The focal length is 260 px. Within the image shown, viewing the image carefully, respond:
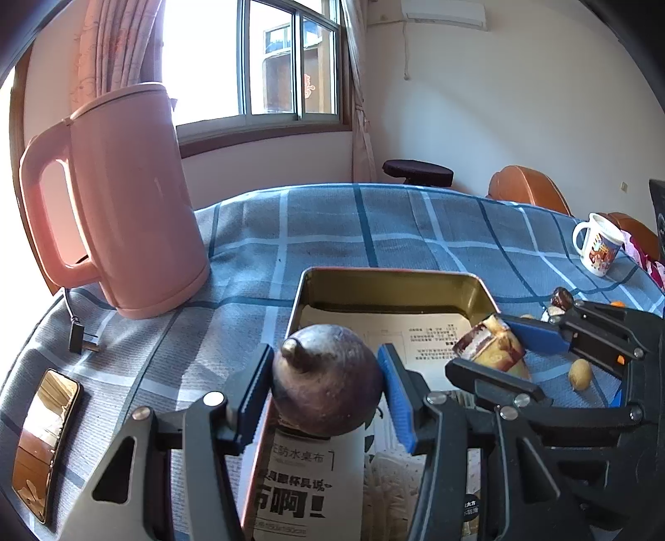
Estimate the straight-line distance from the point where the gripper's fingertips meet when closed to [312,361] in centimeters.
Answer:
4.0

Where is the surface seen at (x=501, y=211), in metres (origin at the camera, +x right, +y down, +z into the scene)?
(0.300, -0.124, 0.342)

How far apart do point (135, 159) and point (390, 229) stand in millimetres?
297

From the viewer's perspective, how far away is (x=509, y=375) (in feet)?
0.286

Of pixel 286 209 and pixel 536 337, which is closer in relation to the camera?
pixel 536 337

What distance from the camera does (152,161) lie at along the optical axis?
177 mm

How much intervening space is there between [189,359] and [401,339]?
0.173 metres

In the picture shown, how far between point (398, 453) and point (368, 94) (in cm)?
271.4

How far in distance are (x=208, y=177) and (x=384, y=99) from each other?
194.2 cm

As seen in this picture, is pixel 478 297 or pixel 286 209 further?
pixel 286 209

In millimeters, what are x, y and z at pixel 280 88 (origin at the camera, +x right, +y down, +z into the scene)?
(-287, -1273, 1271)

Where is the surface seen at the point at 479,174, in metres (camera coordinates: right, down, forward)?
(1.448, -1.032, 1.909)

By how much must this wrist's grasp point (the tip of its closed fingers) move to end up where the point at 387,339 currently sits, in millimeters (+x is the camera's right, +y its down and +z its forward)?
(51, 9, 67)

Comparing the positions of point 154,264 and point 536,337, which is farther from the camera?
point 154,264

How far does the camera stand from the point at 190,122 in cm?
83.9

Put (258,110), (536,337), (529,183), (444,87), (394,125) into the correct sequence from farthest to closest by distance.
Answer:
1. (394,125)
2. (444,87)
3. (258,110)
4. (529,183)
5. (536,337)

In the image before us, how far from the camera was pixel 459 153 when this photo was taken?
1.899m

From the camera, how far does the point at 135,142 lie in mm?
152

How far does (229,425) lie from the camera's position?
6.8 cm

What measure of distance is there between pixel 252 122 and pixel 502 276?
139.7 centimetres

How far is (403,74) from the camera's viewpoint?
1688mm

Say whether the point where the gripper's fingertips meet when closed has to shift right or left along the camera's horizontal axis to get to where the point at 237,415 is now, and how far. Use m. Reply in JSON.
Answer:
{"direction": "left", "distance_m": 0.028}

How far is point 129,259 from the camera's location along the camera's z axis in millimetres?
192

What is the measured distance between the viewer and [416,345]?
191mm

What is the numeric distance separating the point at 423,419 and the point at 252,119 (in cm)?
149.0

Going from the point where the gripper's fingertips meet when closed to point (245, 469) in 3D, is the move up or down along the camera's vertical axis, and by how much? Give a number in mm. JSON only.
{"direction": "down", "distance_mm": 70}

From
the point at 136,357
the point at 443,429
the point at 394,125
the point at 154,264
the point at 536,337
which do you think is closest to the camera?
the point at 443,429
